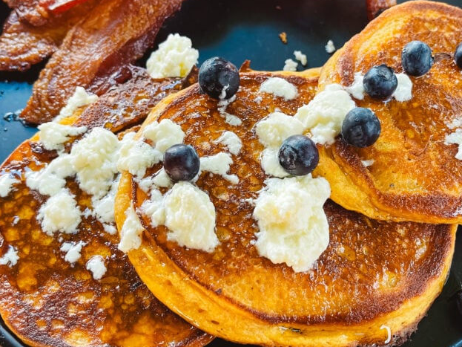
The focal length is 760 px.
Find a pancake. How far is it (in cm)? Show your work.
Location: (233, 264)
Endpoints: (124, 141), (415, 326)
Apparent size = sqrt((415 - 124)^2 + (326 - 141)^2) = 345 px
Actual size: about 11.5 cm
Distance from the camera = focal length * actual size / apparent size = 760 * 11.5 / 345 = 25.3 cm
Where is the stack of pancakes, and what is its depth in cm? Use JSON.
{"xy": [233, 270], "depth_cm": 24.8}
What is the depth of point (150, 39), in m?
0.329
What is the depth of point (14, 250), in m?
0.267
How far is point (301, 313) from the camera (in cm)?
24.7
